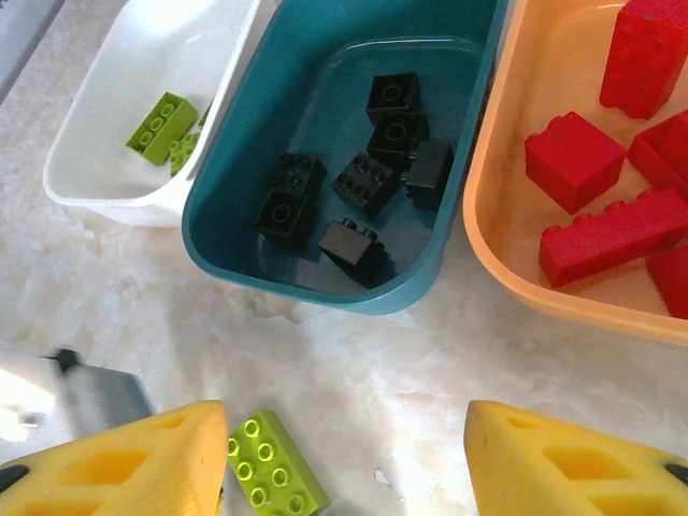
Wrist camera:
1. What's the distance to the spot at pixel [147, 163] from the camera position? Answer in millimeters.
395 mm
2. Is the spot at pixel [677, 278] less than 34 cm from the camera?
yep
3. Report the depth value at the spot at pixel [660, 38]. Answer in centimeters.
20.2 cm
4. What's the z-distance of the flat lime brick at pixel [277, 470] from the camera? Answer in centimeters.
22.8 cm
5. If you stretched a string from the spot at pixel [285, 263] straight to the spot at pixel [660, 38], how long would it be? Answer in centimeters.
24.3 cm
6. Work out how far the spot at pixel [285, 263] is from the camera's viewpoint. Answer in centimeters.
29.8 cm
